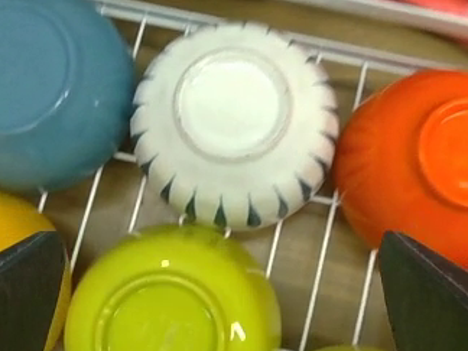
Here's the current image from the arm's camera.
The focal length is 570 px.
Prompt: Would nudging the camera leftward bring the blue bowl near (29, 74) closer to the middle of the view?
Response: yes

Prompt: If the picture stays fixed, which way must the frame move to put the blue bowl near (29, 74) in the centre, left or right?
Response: left

